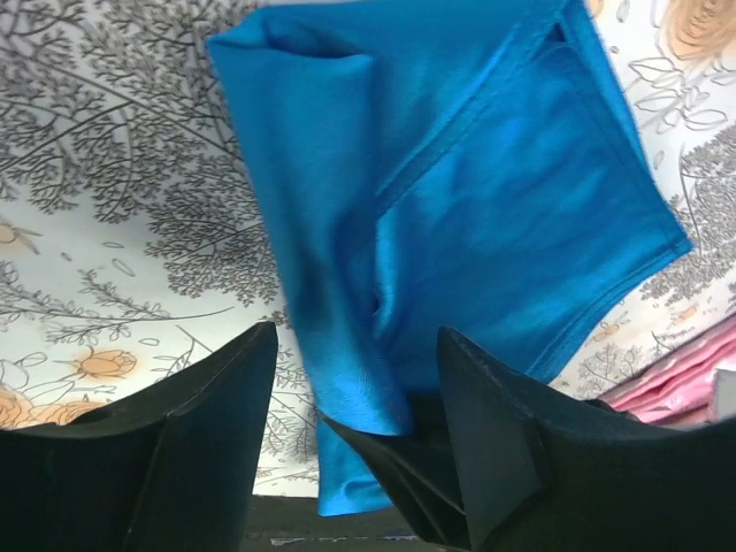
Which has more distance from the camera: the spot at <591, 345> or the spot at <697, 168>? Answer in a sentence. The spot at <591, 345> is more distant.
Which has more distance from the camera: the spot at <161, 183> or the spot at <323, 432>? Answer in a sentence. The spot at <323, 432> is more distant.
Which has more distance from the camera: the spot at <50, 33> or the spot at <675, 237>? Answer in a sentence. The spot at <675, 237> is more distant.
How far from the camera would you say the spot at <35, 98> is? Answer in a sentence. It's roughly 0.108 metres from the lens.
